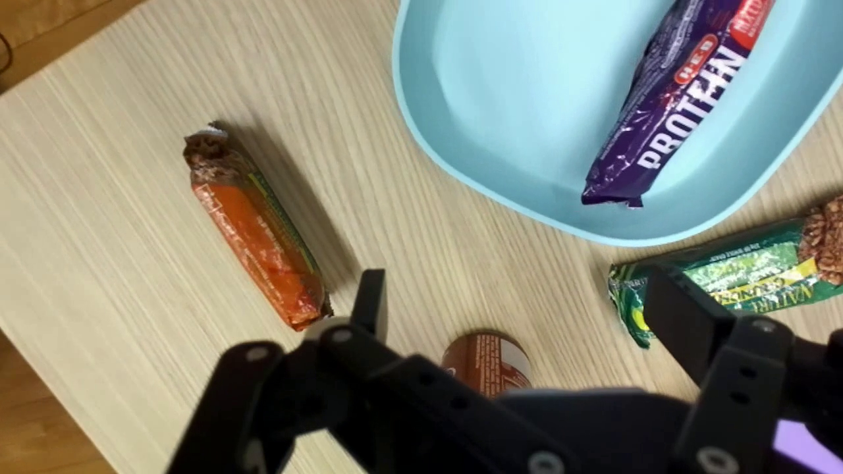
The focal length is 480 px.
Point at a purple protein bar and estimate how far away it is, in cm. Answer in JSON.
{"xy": [678, 112], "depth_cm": 20.7}
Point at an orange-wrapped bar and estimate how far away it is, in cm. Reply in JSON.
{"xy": [257, 244], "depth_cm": 25.5}
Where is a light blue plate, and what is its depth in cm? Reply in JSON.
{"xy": [514, 99], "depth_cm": 24.9}
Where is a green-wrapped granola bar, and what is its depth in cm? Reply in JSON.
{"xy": [744, 276], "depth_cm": 24.4}
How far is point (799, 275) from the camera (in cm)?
24.0
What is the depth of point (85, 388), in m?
0.36
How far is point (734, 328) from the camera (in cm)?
11.1
